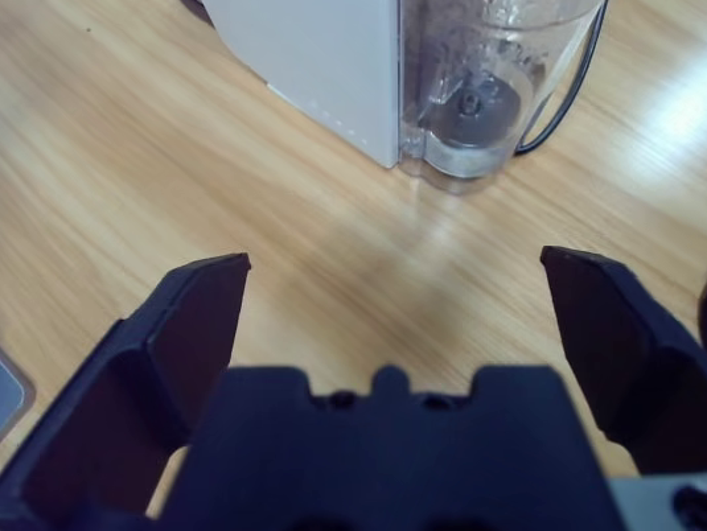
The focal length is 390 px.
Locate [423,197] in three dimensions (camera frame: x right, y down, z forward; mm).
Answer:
(51, -50, 285)

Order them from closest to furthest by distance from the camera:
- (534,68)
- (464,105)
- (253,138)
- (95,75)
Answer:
(534,68), (464,105), (253,138), (95,75)

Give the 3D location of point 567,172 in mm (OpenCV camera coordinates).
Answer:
(159, -69, 280)

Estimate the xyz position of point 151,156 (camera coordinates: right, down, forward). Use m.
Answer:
(-0.153, -0.083, 0.315)

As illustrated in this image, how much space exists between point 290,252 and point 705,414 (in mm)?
248

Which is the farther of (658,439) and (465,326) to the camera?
(465,326)

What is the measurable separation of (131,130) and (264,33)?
0.139m

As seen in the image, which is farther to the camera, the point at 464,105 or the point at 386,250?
the point at 386,250

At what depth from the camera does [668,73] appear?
0.965 ft

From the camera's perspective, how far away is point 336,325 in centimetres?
26.5

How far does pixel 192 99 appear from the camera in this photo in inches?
12.87

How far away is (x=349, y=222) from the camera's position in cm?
28.5

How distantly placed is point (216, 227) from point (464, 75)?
0.198m

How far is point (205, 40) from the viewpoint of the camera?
343 millimetres

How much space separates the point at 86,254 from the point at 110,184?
2.18 inches

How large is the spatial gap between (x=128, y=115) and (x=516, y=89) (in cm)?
29.4

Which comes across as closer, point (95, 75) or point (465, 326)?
point (465, 326)

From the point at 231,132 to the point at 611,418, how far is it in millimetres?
310

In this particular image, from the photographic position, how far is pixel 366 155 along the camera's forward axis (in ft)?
0.980

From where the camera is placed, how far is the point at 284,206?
0.962 feet

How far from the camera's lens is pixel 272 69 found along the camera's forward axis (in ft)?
0.965

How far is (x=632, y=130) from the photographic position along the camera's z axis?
0.283 m

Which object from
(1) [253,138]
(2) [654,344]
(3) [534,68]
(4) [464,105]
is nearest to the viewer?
(2) [654,344]
